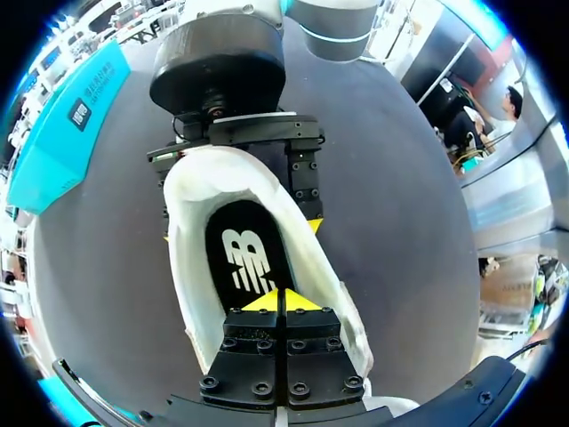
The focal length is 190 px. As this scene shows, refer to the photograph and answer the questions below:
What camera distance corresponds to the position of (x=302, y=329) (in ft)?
0.237

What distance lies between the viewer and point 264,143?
120 mm

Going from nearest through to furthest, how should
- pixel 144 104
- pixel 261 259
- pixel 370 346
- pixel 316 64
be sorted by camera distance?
pixel 261 259, pixel 370 346, pixel 144 104, pixel 316 64

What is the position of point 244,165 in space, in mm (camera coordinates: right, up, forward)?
(-16, 22, 78)

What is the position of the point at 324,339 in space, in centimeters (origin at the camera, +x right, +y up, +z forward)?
(1.8, -5.3, 6.9)

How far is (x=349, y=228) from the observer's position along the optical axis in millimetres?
189

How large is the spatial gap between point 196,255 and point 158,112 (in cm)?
25.7

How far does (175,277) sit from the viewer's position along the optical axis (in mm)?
89

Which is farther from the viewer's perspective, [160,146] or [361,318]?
[160,146]

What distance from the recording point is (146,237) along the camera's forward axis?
169 mm

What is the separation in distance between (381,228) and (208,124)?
0.654 ft

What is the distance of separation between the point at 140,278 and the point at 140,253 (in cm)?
2.9

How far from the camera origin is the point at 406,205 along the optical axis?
203mm

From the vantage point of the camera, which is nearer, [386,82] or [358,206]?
[358,206]

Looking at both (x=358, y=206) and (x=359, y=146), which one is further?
(x=359, y=146)

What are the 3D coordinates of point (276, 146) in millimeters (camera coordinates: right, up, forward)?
(-8, 83, 207)

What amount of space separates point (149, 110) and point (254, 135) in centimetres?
25.8

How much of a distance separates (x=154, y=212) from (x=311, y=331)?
198 millimetres

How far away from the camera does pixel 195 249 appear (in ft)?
0.372

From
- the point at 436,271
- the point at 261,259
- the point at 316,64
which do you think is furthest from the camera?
the point at 316,64

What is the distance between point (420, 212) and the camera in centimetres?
20.3

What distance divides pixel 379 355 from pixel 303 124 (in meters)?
0.247

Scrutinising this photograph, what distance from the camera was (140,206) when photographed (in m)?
0.177
